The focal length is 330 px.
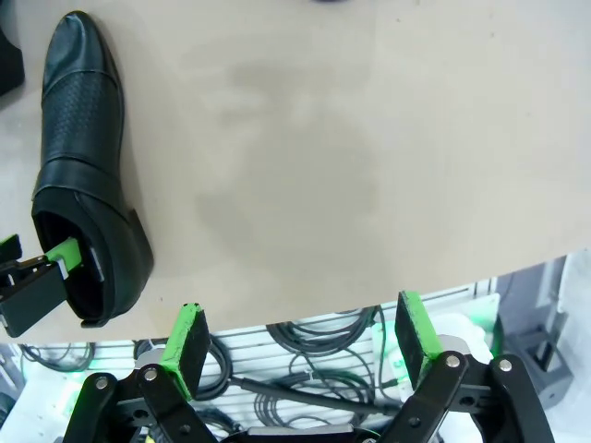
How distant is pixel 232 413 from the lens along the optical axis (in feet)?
2.013

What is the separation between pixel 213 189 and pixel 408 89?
19.2 cm

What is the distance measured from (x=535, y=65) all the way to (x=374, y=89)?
183mm

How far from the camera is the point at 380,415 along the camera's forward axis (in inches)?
24.50

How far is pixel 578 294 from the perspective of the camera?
1235mm

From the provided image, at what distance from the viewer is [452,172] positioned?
0.289m

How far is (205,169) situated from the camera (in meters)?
0.282

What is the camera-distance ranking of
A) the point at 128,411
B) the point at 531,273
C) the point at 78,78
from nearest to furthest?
the point at 128,411 → the point at 78,78 → the point at 531,273

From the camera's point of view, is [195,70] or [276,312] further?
[276,312]

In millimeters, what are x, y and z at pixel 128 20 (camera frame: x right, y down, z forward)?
(-146, -183, 226)

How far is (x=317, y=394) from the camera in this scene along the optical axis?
0.565 meters

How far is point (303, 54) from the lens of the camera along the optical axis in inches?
9.78

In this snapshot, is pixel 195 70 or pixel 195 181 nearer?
pixel 195 70

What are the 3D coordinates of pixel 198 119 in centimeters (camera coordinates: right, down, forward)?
(-8.3, -9.3, 26.5)

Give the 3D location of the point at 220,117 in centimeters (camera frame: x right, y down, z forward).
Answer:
(-6.4, -9.4, 26.6)

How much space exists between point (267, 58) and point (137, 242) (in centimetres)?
18.9

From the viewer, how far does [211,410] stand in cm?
60.2

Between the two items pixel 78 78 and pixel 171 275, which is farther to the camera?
pixel 171 275

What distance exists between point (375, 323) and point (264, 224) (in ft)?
1.031

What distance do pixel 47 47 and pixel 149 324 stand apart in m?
0.318

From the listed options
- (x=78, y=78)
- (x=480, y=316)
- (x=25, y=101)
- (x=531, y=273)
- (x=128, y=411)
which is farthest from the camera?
(x=531, y=273)

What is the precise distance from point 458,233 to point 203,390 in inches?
20.37

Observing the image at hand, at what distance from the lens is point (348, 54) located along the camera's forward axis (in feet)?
0.816
